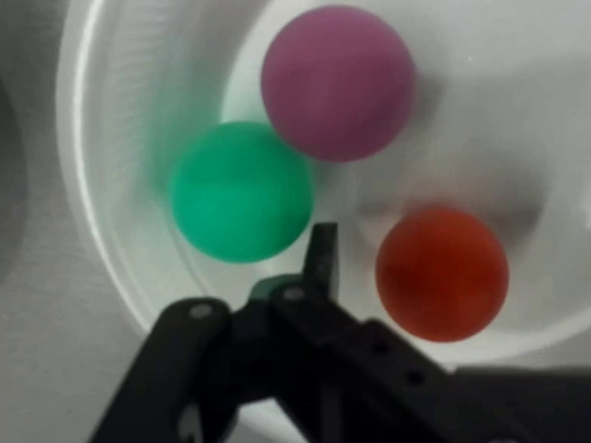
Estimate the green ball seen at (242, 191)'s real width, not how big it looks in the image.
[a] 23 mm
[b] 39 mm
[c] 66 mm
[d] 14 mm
b
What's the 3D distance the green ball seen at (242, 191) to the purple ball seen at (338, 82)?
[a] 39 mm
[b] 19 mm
a
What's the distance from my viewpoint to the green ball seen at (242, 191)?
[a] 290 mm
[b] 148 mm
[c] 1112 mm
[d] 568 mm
b
